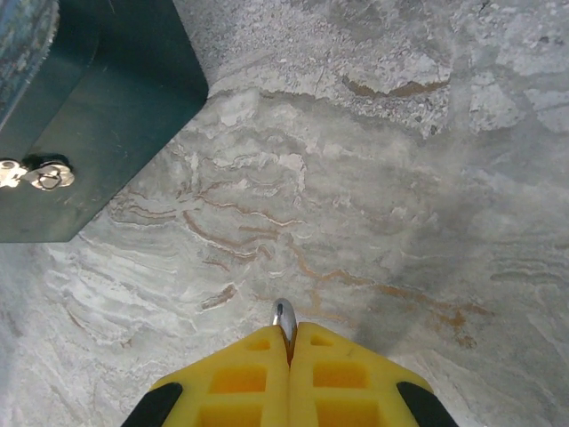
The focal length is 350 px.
Input: Work out how far pixel (459, 345) is from the camera's viewpoint. Use inches. Tell me briefly.
Output: Around 4.4 in.
Input: Work out how far pixel (107, 293) is from the camera's viewpoint. Use inches. Tell me briefly.
Output: Around 8.6 in.
Input: Work out how far pixel (524, 403) is from the camera's viewpoint. Use inches. Tell me briefly.
Output: Around 4.0 in.
Input: Work out how far pixel (467, 228) is from the camera's viewpoint. Use inches. Tell me briefly.
Output: Around 4.4 in.
